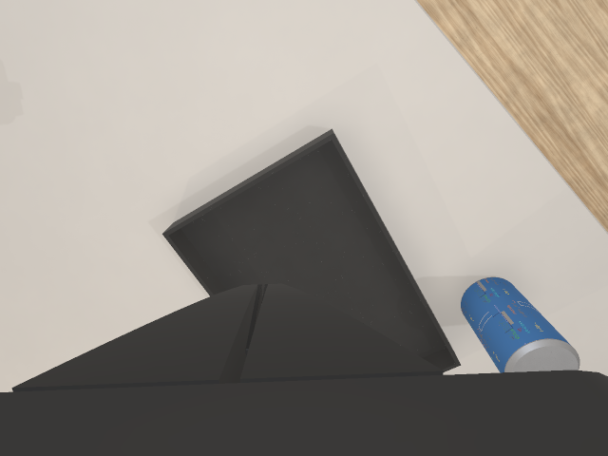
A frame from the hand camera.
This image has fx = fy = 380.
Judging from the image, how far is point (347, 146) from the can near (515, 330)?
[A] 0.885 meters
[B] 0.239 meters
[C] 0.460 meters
[B] 0.239 meters
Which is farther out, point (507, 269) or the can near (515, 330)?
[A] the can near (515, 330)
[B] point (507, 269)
[B] point (507, 269)
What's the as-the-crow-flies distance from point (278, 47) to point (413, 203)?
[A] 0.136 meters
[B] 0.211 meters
[B] 0.211 meters
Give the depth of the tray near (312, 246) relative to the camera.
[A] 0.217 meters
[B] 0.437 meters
[B] 0.437 meters
